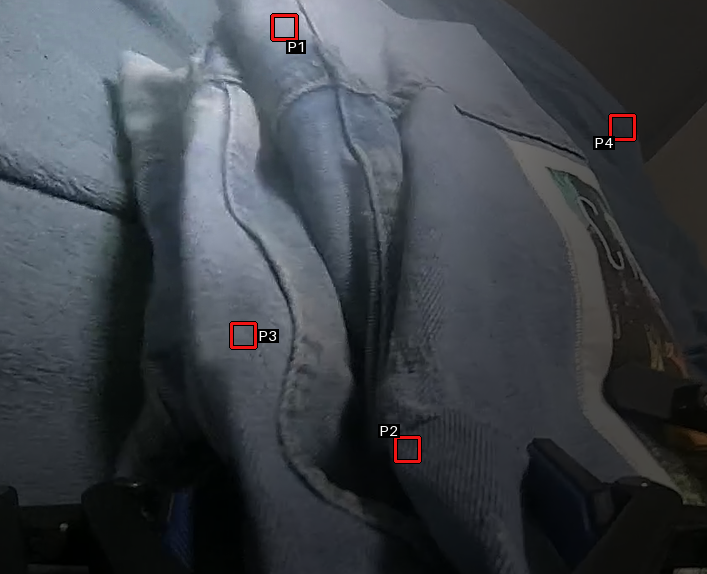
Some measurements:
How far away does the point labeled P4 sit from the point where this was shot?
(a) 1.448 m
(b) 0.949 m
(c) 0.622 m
b
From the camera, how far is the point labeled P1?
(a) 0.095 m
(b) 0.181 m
b
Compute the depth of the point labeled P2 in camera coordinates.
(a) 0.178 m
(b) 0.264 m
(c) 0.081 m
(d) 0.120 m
d
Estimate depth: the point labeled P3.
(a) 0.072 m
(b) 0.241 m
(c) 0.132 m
c
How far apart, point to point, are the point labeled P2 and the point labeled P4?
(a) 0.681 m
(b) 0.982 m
b
